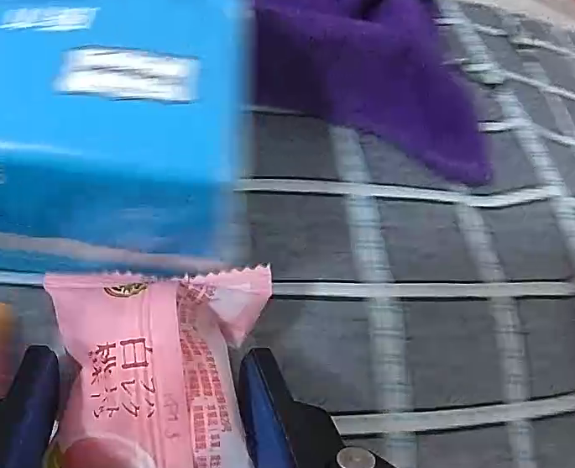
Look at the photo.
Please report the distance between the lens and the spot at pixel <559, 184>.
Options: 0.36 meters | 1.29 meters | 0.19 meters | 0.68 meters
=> 0.19 meters
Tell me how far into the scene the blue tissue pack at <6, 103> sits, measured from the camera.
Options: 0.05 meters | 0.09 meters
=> 0.09 meters
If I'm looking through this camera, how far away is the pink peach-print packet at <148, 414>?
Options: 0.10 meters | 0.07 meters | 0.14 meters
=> 0.10 meters
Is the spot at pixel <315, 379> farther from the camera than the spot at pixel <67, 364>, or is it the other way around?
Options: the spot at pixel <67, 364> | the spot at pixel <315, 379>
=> the spot at pixel <315, 379>
